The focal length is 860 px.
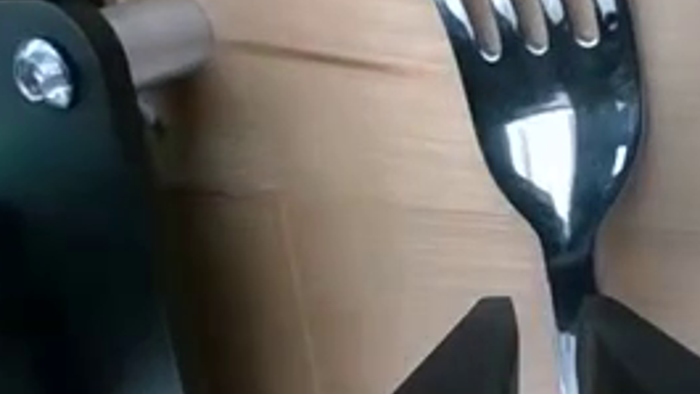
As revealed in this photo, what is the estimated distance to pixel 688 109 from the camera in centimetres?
9.5

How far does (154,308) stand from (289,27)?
45 millimetres

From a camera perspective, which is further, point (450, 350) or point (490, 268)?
point (490, 268)

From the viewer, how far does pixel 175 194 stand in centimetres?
14.9

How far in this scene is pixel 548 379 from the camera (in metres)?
0.119

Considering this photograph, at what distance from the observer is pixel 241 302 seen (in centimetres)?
15.0

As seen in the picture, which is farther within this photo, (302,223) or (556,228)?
(302,223)

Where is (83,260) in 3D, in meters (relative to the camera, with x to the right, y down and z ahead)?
(-0.039, 0.009, 0.132)

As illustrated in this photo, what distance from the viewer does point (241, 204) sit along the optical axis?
0.463ft

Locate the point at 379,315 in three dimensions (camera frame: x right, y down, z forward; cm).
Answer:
(0.5, 1.8, 13.3)

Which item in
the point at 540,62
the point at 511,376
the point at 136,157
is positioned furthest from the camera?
the point at 136,157

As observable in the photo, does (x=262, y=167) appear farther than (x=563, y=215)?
Yes

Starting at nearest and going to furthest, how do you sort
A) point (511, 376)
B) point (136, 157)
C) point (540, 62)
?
point (511, 376), point (540, 62), point (136, 157)

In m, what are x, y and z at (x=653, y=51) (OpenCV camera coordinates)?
(0.035, -0.017, 0.094)

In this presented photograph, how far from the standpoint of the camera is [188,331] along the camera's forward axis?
13.3 centimetres

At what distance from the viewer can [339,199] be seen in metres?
0.129

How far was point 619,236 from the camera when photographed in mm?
105

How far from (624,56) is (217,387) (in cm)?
10.1

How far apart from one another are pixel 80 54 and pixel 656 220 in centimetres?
7.8

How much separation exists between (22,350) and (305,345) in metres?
0.043

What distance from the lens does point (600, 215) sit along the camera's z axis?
103 millimetres

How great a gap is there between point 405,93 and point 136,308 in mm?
51

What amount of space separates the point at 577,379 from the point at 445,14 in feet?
0.158
